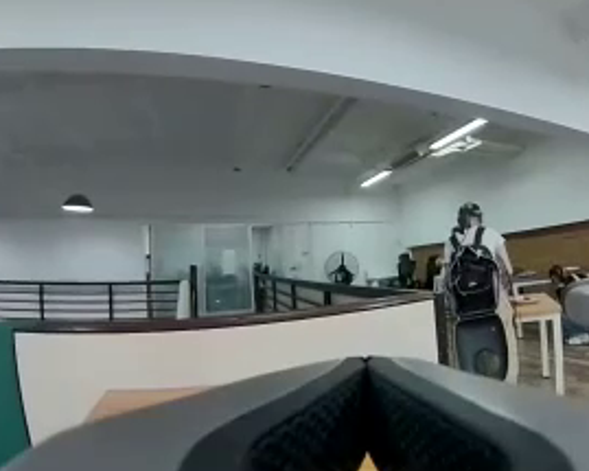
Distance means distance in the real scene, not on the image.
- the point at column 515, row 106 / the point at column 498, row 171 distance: 3.66 metres
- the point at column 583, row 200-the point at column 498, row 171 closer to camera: the point at column 583, row 200
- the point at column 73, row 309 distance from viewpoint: 6.04 metres
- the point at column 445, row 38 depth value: 1.86 metres
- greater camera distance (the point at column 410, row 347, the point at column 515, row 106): the point at column 515, row 106
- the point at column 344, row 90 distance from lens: 1.76 metres
